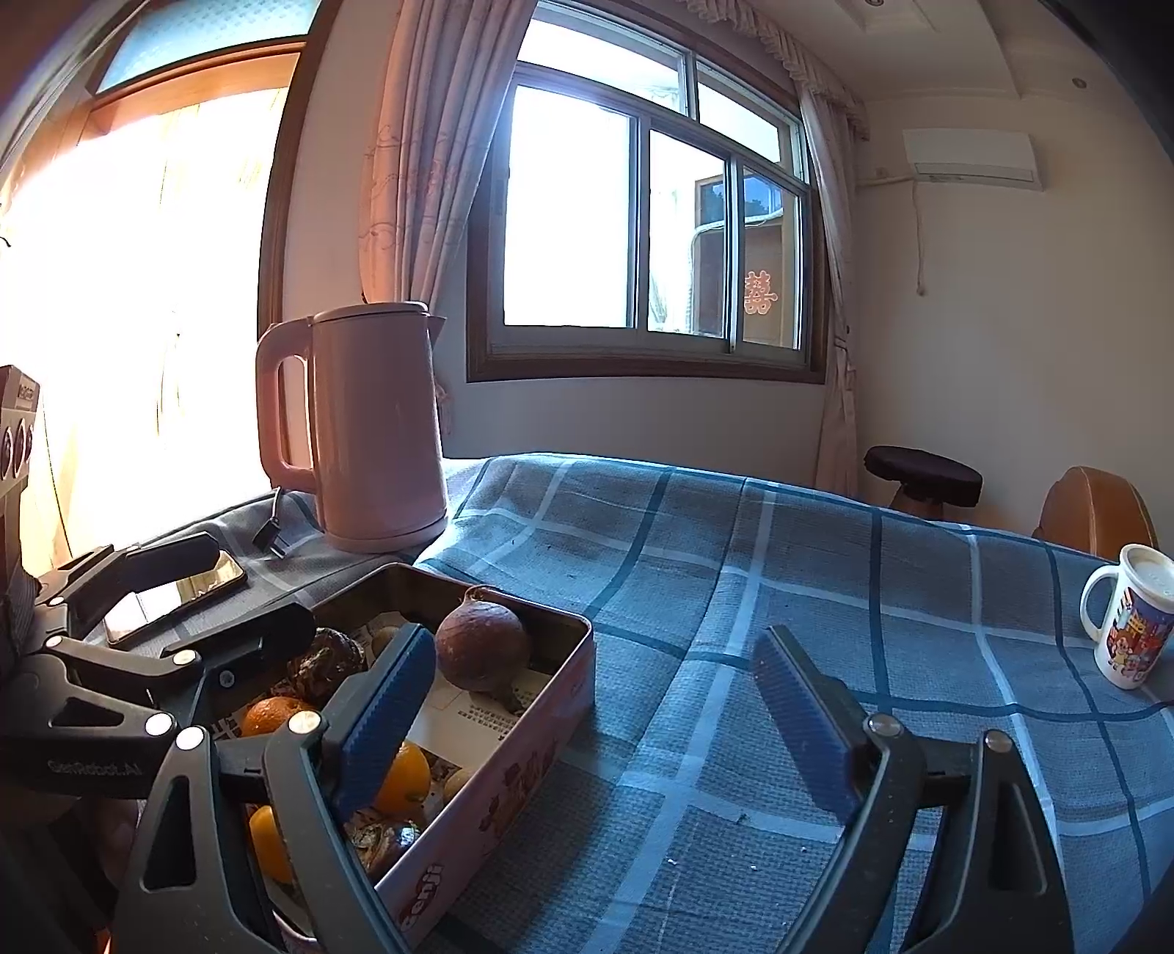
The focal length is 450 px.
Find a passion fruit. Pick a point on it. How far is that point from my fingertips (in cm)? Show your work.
Where the fingertips would meet: at (595, 629), depth ~ 12.9 cm
Passion fruit: at (481, 645), depth ~ 21.0 cm
Ahead = object depth - fingertip depth = 21.0 - 12.9 = 8.1 cm
Right of the fingertips ~ -5.5 cm
Down from the fingertips ~ 3.2 cm
Straight-line distance = sqrt(ahead**2 + right**2 + down**2) = sqrt(8.1**2 + (-5.5)**2 + 3.2**2) = 10.3 cm
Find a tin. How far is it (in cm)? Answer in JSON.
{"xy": [513, 762], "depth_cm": 15.1}
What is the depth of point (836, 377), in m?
2.033
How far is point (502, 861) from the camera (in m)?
0.135
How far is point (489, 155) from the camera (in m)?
0.953
